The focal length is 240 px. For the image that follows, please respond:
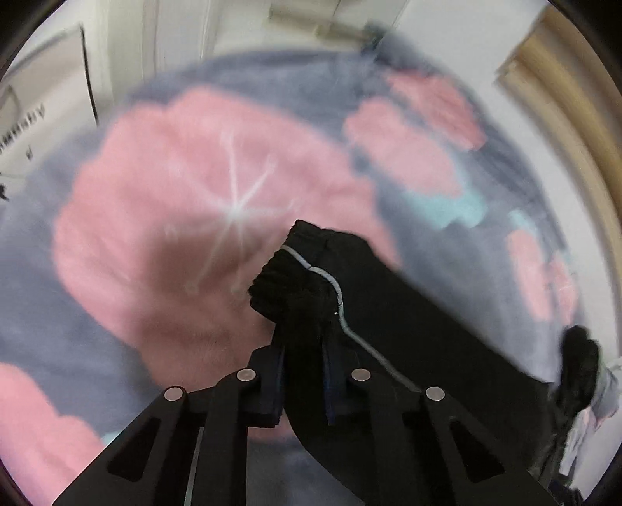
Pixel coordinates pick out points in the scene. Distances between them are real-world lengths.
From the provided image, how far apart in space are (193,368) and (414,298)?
0.530 feet

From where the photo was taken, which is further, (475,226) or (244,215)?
(475,226)

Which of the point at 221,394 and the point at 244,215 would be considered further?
the point at 244,215

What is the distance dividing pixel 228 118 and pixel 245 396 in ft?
0.774

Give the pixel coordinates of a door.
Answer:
[128, 47]

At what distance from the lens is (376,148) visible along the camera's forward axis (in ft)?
0.911

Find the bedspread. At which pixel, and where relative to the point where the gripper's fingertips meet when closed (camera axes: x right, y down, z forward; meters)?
(163, 218), offset (-0.104, -0.067, 0.020)

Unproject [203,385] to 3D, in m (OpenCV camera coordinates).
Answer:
(-0.063, 0.074, 0.123)

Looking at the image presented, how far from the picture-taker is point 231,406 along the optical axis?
0.203ft

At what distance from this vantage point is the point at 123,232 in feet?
0.443

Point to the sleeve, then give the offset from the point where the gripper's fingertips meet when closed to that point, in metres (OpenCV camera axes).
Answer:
(389,311), offset (0.058, -0.001, 0.028)

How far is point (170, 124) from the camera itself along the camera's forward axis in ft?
0.559

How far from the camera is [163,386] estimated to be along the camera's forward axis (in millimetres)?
114

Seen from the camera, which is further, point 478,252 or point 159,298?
point 478,252

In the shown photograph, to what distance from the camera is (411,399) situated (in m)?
0.068

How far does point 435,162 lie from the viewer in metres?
0.327

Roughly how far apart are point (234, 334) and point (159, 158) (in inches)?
6.06

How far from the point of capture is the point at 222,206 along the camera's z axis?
172mm

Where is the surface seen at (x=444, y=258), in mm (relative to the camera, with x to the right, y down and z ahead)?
(152, -6, 236)

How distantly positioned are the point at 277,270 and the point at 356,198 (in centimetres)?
12.5
